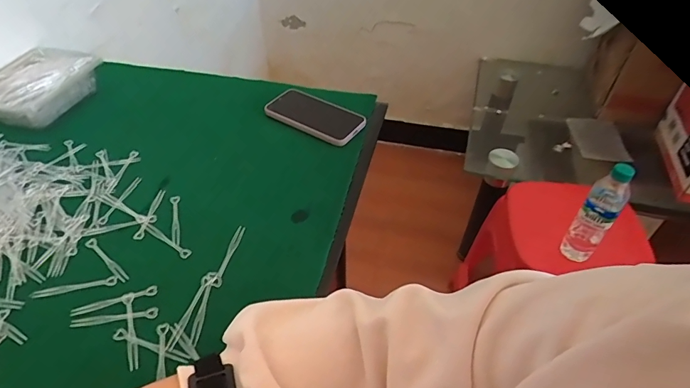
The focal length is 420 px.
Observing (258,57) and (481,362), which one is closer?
(481,362)

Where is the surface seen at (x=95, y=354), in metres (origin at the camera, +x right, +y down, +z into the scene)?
(-0.245, 0.158, 0.416)

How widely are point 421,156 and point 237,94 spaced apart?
103.7cm

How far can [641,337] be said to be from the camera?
0.722ft

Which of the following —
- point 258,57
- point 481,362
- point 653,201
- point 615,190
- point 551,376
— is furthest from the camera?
point 258,57

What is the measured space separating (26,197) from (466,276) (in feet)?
3.446

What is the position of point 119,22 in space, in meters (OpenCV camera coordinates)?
(-0.564, -0.429, 1.058)

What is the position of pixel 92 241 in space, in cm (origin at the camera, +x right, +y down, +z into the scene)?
(-30.1, 5.6, 50.6)

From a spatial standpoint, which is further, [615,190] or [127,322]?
[615,190]

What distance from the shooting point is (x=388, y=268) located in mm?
1340

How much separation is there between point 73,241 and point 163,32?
2.497 ft

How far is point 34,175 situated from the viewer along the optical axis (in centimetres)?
58.2

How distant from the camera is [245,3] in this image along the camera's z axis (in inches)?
57.55

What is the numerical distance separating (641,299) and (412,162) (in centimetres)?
134.9

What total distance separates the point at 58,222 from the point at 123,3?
2.399 ft

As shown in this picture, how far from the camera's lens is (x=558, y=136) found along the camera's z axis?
1305mm

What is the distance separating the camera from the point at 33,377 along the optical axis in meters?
0.399

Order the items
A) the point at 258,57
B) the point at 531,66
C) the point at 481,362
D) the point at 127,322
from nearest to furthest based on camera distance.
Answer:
the point at 481,362
the point at 127,322
the point at 531,66
the point at 258,57

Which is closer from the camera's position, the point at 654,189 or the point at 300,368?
the point at 300,368

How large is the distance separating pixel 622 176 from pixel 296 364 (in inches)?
25.67

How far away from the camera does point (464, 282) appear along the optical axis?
4.062ft

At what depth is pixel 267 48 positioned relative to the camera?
161.8 centimetres

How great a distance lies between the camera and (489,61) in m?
1.451
